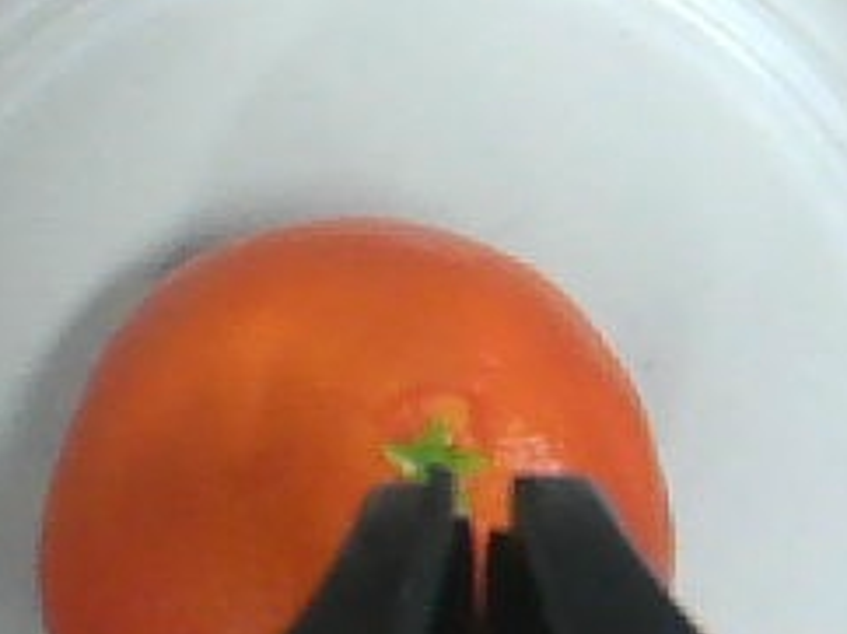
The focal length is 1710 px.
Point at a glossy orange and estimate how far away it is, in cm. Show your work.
Pixel: (313, 366)
Endpoints: (44, 570), (603, 347)
Size in pixels = sqrt((603 - 44)^2 + (570 - 347)^2) = 602 px
Physical size: about 6.5 cm
Depth = focal length * physical size / size in pixels = 1710 * 6.5 / 602 = 18.5 cm
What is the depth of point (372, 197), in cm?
24.3
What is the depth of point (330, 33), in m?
0.245
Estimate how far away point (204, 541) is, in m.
0.171
